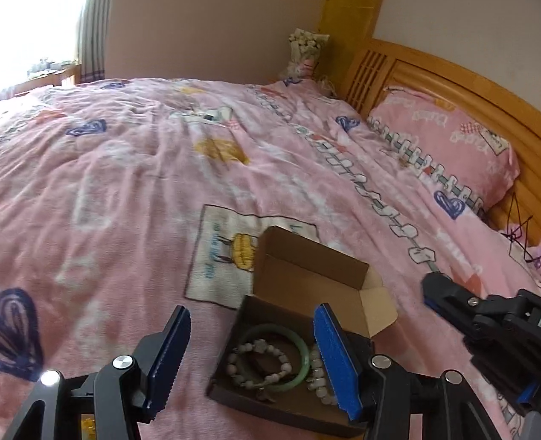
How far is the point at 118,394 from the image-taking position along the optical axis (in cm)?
5.1

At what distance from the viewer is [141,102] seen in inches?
29.74

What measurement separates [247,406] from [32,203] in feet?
1.41

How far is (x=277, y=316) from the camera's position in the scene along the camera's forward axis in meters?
0.25

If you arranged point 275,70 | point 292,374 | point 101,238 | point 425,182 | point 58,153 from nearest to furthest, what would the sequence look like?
point 292,374 < point 101,238 < point 58,153 < point 425,182 < point 275,70

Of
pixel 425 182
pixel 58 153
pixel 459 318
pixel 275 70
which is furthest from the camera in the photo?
pixel 275 70

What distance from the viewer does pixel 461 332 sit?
11.9 centimetres

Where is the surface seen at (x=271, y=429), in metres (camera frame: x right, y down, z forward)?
(0.005, 0.182, 0.177)

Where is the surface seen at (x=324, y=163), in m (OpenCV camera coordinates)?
(0.130, -0.139, 0.620)

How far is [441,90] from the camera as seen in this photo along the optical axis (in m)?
0.85

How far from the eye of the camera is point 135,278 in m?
0.25

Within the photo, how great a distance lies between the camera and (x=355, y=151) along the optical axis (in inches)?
31.32

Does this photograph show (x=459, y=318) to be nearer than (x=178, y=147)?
Yes

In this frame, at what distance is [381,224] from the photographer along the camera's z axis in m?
0.47

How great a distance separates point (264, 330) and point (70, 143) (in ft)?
1.92

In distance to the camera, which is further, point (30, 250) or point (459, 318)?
point (30, 250)

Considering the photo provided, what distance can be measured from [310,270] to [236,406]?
0.660ft

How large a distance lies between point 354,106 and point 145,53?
1.37 m

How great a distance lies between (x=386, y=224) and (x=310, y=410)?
1.239ft

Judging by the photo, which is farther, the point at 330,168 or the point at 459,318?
the point at 330,168

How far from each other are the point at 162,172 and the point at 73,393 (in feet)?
1.41

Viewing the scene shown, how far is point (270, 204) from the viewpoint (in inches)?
17.08

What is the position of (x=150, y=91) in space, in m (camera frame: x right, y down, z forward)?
(-0.451, -0.517, 0.863)
